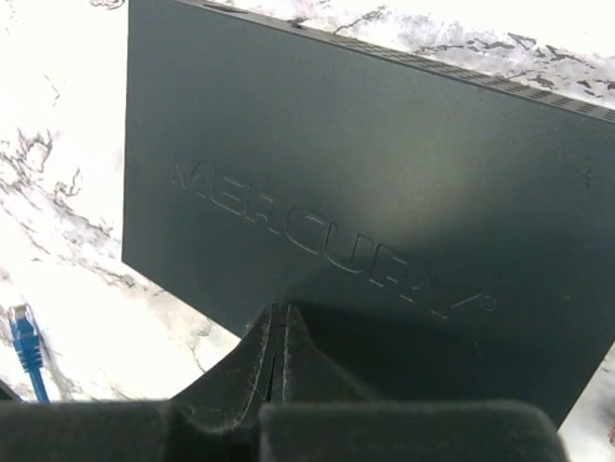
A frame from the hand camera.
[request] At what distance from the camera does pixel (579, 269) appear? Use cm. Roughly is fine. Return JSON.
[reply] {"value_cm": 10}
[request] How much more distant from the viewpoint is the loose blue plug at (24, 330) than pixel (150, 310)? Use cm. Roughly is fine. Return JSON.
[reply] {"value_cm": 8}
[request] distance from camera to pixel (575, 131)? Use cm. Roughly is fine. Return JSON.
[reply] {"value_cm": 10}
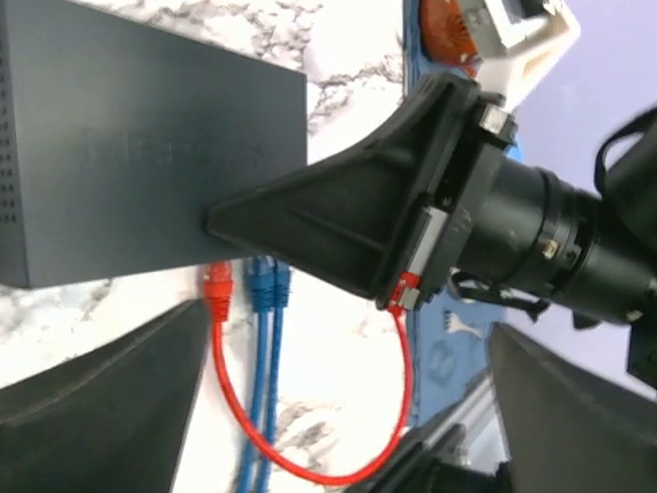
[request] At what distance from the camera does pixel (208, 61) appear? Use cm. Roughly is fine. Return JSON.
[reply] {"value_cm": 24}
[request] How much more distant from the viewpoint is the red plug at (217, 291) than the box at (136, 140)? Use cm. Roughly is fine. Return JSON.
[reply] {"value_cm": 5}
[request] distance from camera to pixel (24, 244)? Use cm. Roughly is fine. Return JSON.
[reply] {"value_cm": 18}
